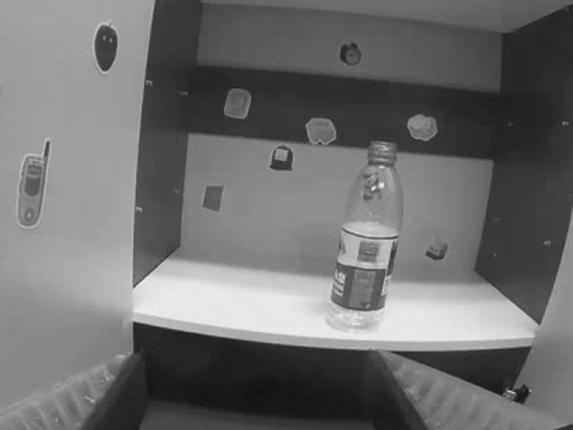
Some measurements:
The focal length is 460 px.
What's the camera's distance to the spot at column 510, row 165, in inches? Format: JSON {"result_in": 23.4}
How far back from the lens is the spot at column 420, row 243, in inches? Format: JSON {"result_in": 27.7}
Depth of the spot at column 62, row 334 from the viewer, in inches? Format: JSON {"result_in": 11.7}
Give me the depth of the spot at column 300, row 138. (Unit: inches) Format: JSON {"result_in": 26.4}
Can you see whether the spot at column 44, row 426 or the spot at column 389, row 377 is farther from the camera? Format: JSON {"result": "spot at column 389, row 377"}
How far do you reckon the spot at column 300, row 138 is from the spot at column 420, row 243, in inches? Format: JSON {"result_in": 10.7}
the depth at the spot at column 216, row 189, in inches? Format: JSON {"result_in": 27.4}
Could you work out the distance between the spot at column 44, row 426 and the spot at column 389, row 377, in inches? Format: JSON {"result_in": 4.1}
